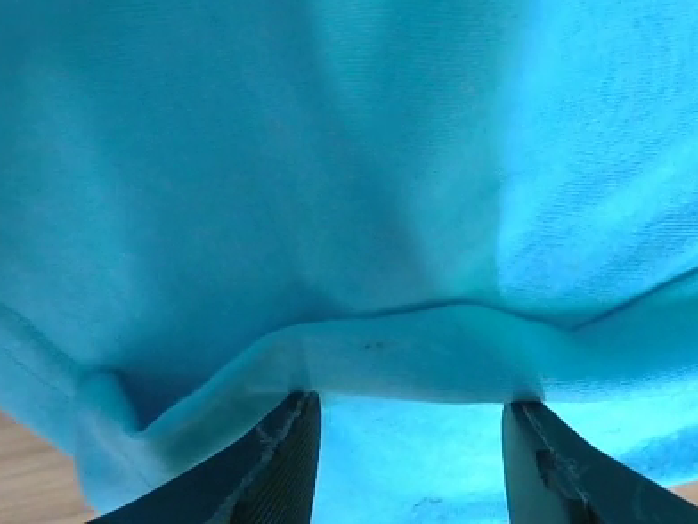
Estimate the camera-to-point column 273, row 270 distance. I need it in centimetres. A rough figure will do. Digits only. 12
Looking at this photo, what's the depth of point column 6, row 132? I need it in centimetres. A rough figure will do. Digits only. 10
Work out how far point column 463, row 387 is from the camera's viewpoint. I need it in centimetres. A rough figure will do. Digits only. 14
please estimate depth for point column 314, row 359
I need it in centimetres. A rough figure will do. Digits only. 14
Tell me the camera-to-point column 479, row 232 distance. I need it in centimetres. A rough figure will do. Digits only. 12
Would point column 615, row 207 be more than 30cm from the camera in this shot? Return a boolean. false
